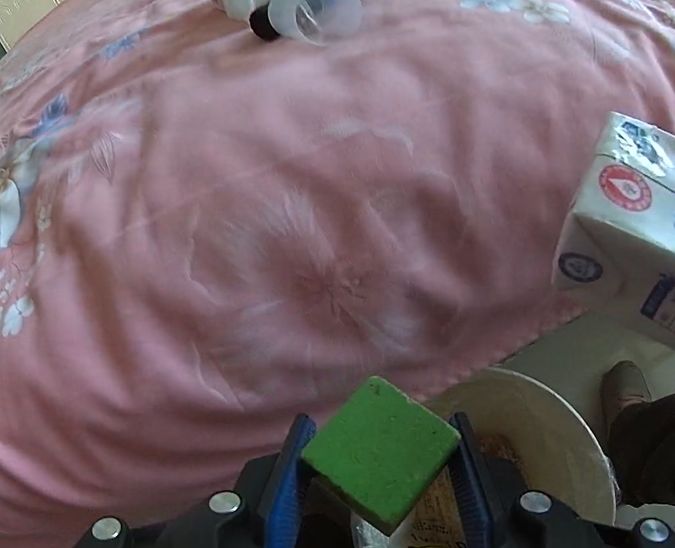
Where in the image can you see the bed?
(261, 203)

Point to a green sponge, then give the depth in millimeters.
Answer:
(380, 456), 89 millimeters

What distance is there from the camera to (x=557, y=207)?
196mm

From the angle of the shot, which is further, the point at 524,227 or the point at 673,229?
the point at 524,227

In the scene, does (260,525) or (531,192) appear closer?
(260,525)

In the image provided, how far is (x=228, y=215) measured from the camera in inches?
7.43

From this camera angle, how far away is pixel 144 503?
21.2 centimetres

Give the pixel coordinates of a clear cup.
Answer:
(317, 14)

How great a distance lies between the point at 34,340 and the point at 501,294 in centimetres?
27.5

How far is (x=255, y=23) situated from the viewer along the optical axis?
27.5cm

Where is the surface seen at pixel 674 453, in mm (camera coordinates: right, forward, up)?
(348, 284, -178)

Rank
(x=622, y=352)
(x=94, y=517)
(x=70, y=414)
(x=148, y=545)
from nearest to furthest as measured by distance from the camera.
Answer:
(x=148, y=545) → (x=70, y=414) → (x=94, y=517) → (x=622, y=352)

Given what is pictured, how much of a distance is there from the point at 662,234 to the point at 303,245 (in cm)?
14.6

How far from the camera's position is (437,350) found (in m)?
0.235

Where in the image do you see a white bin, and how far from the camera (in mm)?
[540, 410], 351 mm

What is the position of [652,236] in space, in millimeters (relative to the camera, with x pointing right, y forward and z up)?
(68, 70, 11)

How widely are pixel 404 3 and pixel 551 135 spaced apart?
162 millimetres

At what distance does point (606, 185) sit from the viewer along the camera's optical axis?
7.9cm

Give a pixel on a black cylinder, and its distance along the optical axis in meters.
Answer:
(264, 25), 0.271 meters

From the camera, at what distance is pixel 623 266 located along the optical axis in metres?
0.078

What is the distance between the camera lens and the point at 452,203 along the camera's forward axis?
0.619ft

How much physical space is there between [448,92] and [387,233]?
0.283 feet
